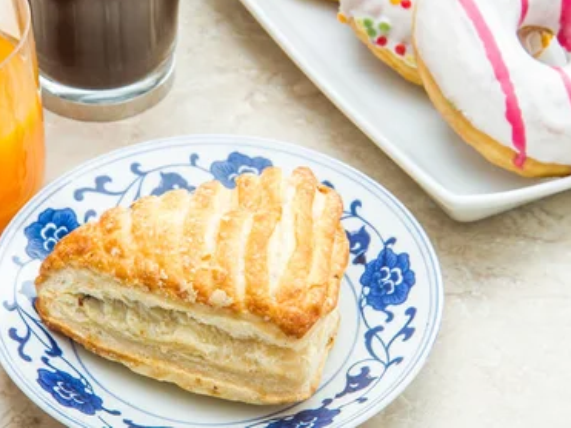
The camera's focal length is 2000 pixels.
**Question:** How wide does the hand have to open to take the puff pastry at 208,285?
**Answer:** 6.3 cm

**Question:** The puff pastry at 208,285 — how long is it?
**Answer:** 9.0 cm

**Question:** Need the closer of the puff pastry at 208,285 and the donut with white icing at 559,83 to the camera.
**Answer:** The puff pastry

